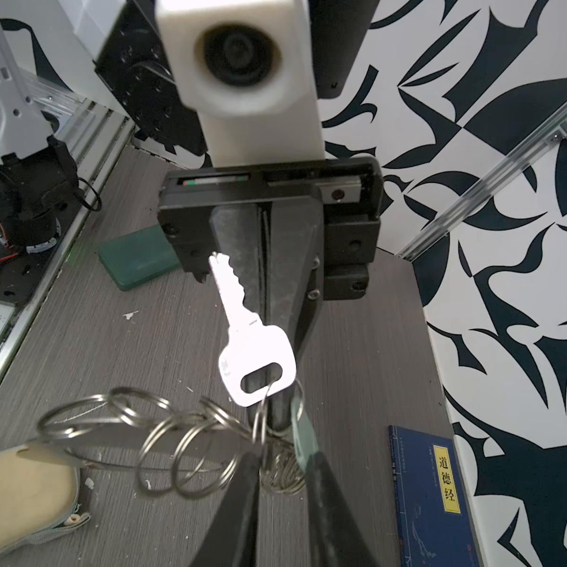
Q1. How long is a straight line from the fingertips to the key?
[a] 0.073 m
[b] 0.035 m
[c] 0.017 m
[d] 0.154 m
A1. [b] 0.035 m

